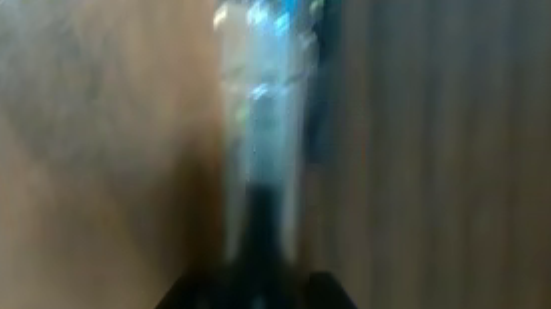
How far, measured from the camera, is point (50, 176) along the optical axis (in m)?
0.085

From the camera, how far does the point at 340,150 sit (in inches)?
3.60

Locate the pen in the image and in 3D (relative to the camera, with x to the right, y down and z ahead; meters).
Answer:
(266, 16), at (-0.001, -0.017, 0.078)

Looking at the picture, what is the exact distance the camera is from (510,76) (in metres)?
0.092

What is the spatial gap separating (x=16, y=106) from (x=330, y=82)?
0.040 metres

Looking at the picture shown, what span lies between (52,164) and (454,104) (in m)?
0.055

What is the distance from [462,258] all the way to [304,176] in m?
0.031

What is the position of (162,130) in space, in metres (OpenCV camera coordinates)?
(-0.015, -0.003, 0.085)

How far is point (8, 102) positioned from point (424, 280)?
0.220ft

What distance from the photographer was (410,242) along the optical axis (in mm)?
101

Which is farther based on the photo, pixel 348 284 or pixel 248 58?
pixel 348 284

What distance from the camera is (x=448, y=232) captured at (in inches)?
4.00

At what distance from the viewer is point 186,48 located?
0.081m

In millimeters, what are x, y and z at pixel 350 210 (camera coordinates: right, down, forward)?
(11, 8, 96)

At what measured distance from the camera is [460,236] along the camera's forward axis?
0.103 meters

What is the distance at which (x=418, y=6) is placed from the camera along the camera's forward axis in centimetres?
8.4
